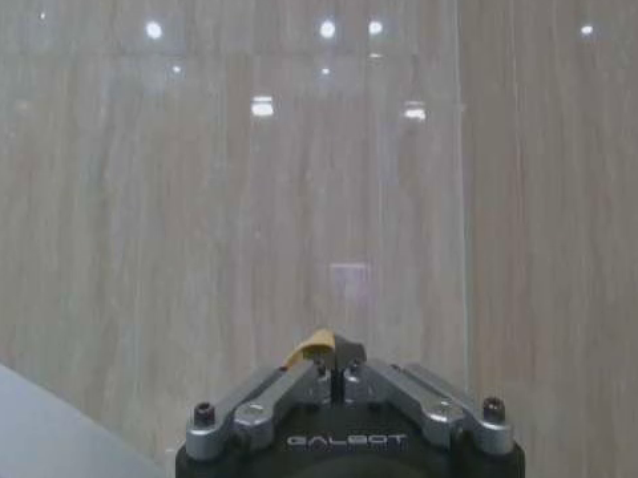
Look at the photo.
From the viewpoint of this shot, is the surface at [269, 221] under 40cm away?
no
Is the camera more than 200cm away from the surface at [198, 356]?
no
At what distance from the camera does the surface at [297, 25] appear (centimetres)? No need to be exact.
79cm
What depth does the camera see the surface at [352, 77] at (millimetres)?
783mm
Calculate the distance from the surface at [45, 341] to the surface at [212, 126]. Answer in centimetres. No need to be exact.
42cm
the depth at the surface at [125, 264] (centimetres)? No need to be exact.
77cm
